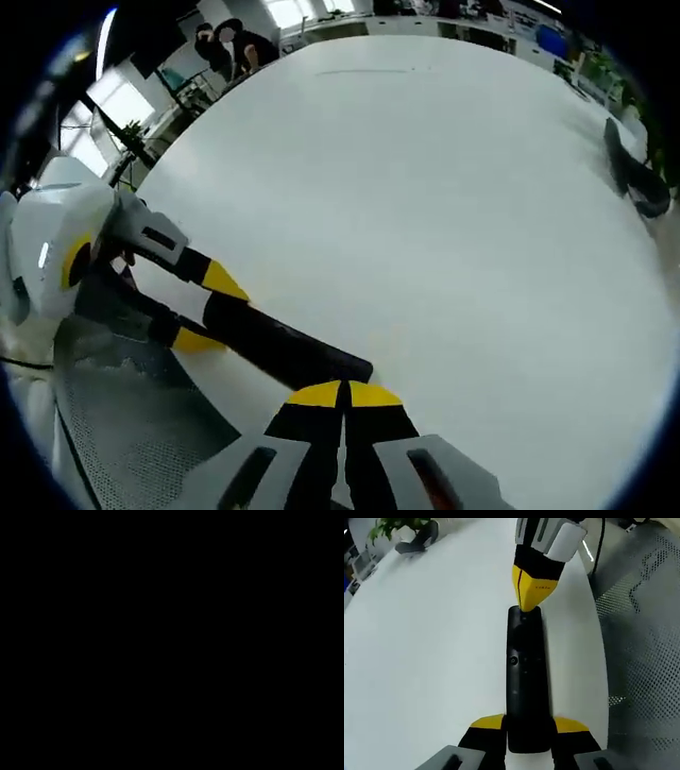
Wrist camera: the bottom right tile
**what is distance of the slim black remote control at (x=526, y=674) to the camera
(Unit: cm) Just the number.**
12.3

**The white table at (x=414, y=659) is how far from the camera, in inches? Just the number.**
6.6

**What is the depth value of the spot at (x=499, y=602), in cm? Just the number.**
18.6

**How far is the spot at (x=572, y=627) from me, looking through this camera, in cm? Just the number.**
15.6

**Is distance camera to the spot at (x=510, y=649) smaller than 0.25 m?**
yes

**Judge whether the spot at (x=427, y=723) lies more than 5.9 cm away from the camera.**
yes

